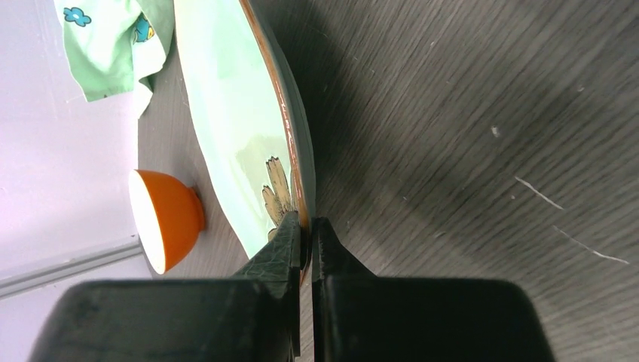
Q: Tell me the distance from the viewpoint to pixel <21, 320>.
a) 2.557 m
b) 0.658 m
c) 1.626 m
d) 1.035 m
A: b)
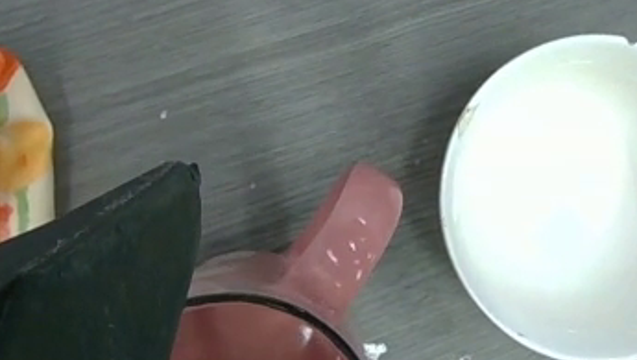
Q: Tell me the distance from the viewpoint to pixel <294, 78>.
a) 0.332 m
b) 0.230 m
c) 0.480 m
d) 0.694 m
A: a)
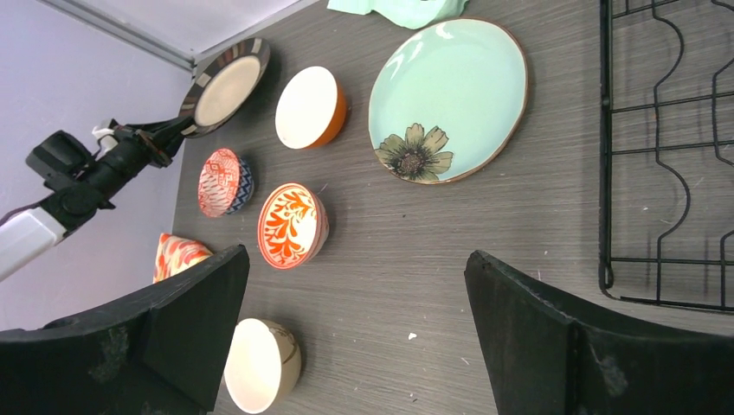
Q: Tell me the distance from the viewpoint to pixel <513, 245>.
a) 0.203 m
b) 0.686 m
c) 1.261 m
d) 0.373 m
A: d)
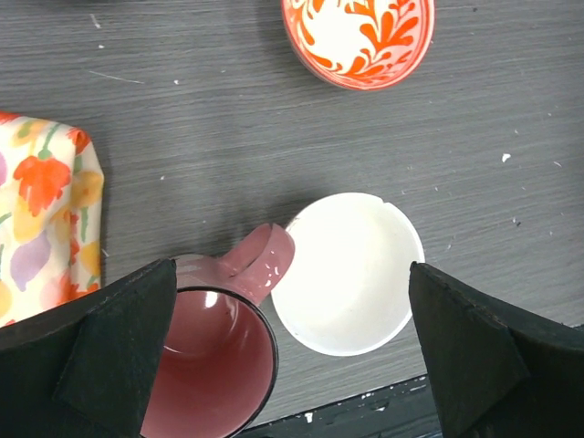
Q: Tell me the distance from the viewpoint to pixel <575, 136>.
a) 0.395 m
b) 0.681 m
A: a)
